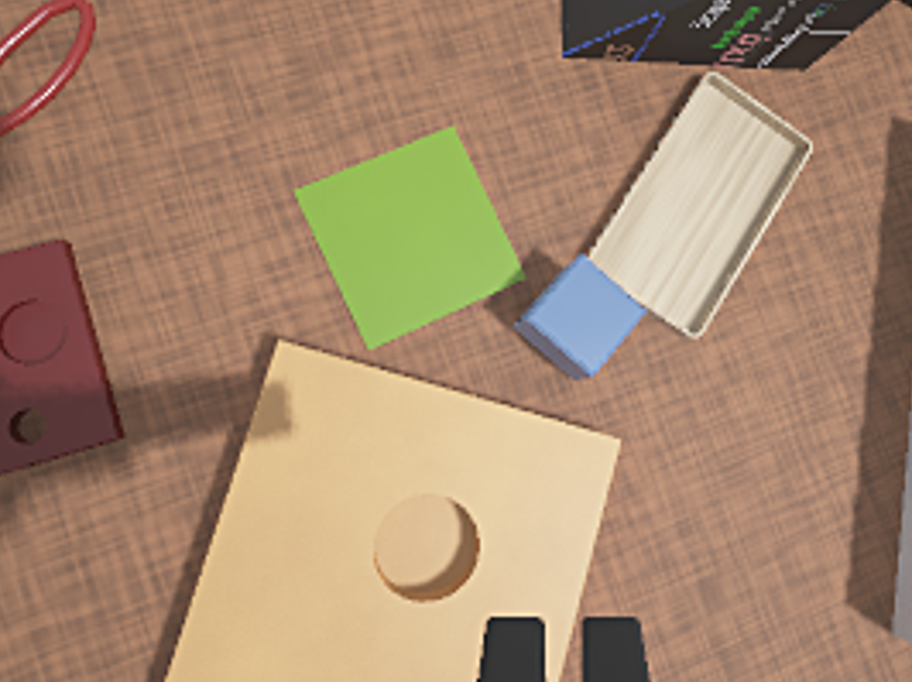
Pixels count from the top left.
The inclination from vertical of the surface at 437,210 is 90 deg.
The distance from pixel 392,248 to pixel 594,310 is 0.083 m.
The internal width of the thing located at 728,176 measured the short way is 0.053 m.
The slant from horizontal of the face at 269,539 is 0 deg.
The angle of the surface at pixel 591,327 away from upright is 90 deg.
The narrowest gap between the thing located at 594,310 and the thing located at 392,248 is 0.009 m.
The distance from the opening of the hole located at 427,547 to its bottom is 0.015 m.
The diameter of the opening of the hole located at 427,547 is 0.038 m.
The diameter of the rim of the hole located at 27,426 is 0.012 m.
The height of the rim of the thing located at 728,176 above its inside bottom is 0.008 m.
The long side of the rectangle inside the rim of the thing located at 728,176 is 0.098 m.
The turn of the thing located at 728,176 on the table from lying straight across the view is 57 deg.
